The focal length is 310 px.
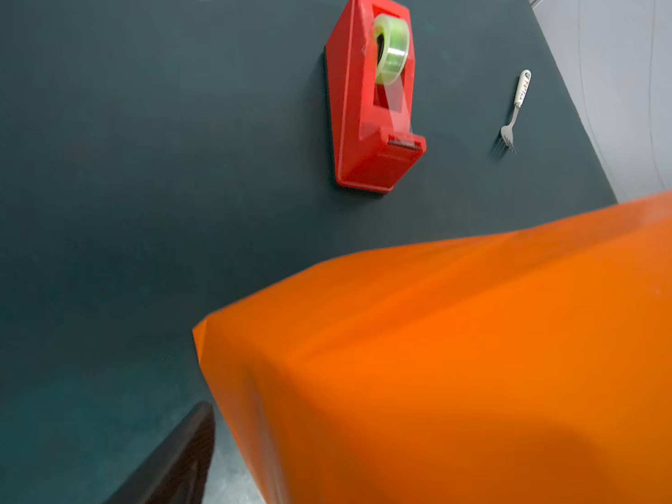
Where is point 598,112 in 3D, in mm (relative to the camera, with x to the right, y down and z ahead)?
(458, -229, 559)

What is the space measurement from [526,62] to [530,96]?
0.223ft

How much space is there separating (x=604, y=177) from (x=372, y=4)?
19.51 inches

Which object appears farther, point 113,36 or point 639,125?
point 639,125

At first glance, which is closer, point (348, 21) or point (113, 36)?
point (113, 36)

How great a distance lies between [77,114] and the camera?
7.87 inches

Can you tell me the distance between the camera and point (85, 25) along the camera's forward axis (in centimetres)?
21.6

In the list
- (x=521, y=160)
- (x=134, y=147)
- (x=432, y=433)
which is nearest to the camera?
(x=432, y=433)

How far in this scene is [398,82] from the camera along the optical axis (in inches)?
10.11

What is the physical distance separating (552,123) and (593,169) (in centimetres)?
10.2

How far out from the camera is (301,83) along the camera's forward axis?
295 millimetres

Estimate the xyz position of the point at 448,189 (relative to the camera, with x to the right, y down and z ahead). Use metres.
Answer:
(0.125, -0.066, 0.350)

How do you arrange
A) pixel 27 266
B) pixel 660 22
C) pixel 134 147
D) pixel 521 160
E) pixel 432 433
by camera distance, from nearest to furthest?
pixel 432 433
pixel 27 266
pixel 134 147
pixel 521 160
pixel 660 22

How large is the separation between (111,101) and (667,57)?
73.8 cm

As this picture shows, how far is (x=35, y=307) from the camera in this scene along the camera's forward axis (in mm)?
166

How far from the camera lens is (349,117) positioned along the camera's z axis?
267 mm

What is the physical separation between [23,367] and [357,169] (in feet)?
0.814

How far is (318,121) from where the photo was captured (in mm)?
292

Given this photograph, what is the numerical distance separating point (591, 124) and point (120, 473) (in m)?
0.775

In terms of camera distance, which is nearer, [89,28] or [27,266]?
[27,266]

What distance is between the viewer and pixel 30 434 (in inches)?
6.03

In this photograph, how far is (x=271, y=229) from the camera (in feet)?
0.798

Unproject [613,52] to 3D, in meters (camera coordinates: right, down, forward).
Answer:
(0.462, -0.312, 0.532)
